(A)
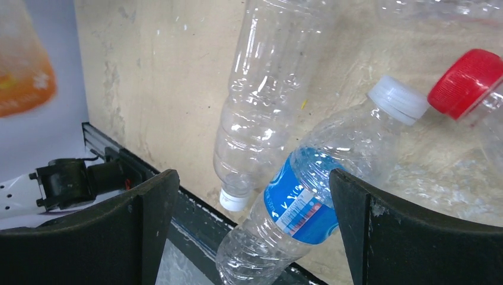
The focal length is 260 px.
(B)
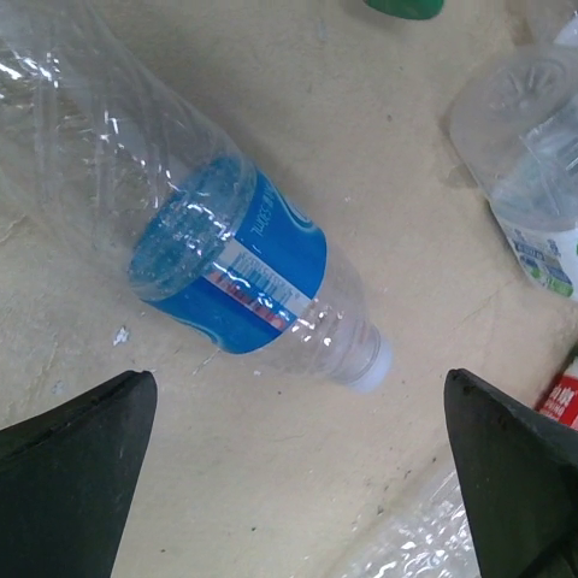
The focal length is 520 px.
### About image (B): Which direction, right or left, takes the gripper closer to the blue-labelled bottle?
left

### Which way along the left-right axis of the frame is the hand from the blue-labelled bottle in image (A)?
left

